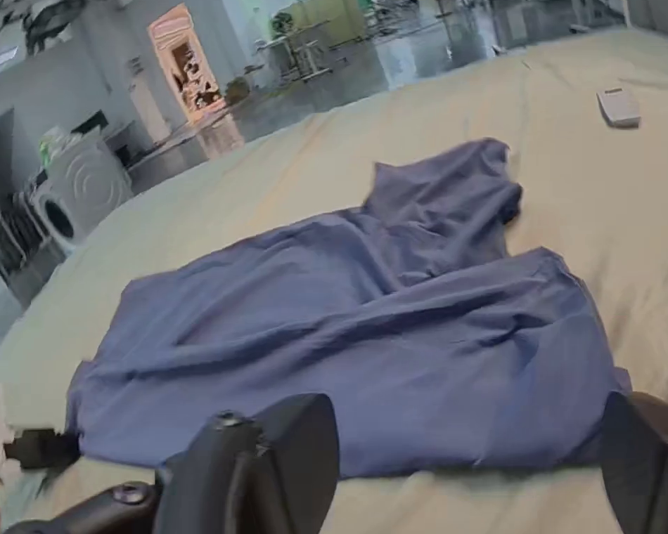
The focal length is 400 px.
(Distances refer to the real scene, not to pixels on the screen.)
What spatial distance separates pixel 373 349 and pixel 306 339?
0.068 meters

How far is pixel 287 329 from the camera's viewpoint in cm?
35.8

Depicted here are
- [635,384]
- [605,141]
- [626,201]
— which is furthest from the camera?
[605,141]

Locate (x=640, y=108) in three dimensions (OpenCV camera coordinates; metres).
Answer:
(0.408, -0.219, 0.398)

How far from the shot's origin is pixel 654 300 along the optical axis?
21.6 centimetres

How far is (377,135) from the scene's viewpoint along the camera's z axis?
2.401ft

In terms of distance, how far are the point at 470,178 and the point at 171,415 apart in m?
0.413

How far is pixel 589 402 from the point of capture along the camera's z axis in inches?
7.12

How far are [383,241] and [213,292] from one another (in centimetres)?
24.6

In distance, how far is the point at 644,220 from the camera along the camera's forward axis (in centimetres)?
27.1

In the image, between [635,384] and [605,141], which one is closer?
[635,384]

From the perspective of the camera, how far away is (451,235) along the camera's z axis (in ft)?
1.224

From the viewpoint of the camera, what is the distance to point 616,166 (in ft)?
1.117

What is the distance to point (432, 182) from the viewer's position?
1.470 feet

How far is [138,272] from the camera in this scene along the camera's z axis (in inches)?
29.62

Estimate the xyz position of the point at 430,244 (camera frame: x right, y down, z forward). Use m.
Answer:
(0.093, -0.021, 0.377)

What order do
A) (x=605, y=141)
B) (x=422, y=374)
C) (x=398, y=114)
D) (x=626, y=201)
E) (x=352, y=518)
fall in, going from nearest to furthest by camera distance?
(x=352, y=518), (x=422, y=374), (x=626, y=201), (x=605, y=141), (x=398, y=114)

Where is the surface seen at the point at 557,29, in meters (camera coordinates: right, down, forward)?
(1.973, -2.278, 2.873)

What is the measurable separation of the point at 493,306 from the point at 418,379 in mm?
74

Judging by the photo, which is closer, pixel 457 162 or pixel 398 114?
pixel 457 162

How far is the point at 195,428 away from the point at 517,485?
28.0 cm

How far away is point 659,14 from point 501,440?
37.07 inches

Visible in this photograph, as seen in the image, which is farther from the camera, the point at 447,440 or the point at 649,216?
the point at 649,216
